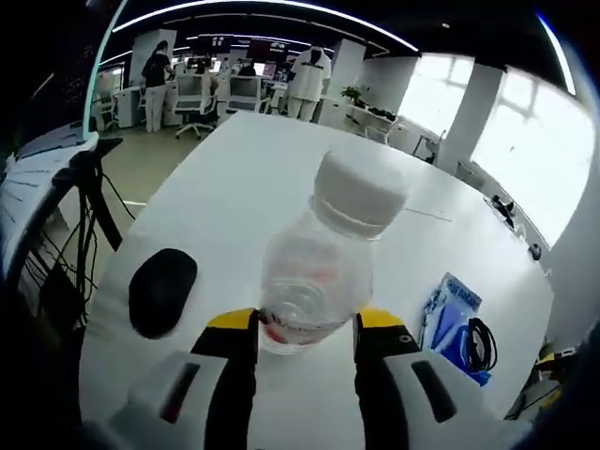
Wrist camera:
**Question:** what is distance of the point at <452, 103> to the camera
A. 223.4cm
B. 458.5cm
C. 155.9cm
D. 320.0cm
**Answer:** A. 223.4cm

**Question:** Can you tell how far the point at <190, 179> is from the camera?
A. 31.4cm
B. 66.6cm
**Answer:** A. 31.4cm

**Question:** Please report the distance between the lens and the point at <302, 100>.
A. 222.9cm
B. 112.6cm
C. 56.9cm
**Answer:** A. 222.9cm

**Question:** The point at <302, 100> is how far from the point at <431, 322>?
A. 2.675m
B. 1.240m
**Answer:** A. 2.675m

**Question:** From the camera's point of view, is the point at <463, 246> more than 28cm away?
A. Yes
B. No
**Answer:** A. Yes

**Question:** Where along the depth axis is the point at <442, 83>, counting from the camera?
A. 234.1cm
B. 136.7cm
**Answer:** A. 234.1cm

